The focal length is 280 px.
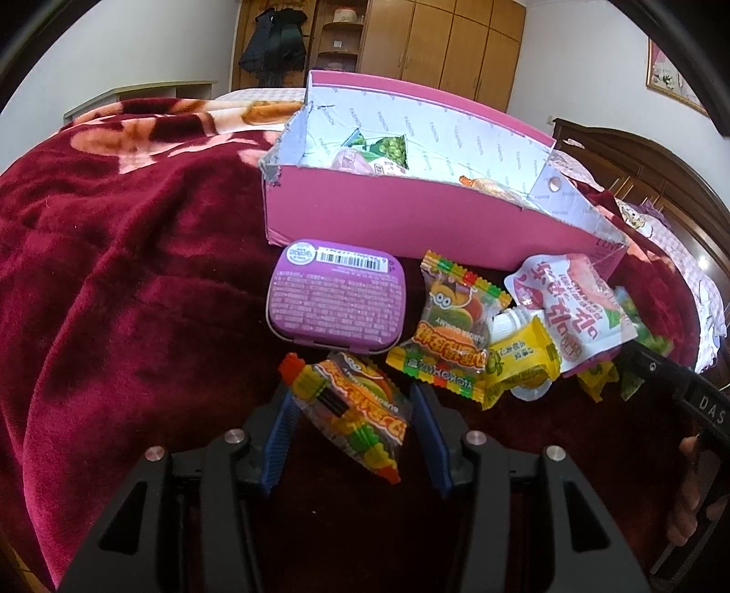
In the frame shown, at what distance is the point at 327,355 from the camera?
0.371 ft

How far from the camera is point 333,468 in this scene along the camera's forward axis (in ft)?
0.282

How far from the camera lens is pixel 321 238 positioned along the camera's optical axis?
5.40 inches

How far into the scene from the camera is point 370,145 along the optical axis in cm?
18.1

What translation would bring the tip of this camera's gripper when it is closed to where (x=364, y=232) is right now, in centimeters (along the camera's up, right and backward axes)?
(7.4, 0.6, -0.4)

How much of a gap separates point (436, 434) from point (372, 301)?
0.186 feet

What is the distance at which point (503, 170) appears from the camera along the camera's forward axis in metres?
0.254

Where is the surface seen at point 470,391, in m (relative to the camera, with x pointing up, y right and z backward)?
(-0.035, 0.051, -0.111)

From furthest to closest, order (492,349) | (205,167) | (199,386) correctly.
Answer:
(205,167), (492,349), (199,386)

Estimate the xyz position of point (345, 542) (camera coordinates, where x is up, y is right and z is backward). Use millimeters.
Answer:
(-74, -2, -67)

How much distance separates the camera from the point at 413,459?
0.093m

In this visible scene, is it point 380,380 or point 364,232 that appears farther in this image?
point 364,232

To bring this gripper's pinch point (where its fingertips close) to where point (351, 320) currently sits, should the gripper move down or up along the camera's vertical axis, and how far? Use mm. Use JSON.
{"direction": "up", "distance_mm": 31}

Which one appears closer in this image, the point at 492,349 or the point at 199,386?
the point at 199,386

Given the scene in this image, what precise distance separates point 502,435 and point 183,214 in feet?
0.675

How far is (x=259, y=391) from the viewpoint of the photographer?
101mm

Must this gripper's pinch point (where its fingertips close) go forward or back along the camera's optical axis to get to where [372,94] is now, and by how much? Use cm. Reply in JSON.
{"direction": "forward", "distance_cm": 6.8}

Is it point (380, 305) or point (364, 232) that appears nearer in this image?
point (380, 305)

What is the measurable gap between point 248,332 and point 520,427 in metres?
0.131

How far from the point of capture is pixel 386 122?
22.2cm

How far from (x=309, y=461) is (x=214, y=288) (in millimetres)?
87

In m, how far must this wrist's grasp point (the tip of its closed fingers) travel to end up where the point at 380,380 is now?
0.031

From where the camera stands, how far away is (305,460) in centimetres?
8.7

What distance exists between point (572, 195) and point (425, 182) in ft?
0.754

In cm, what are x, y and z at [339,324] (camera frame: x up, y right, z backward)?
(-0.5, -0.5, -10.7)

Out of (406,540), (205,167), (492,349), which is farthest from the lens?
(205,167)

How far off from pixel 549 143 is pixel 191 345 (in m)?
0.367
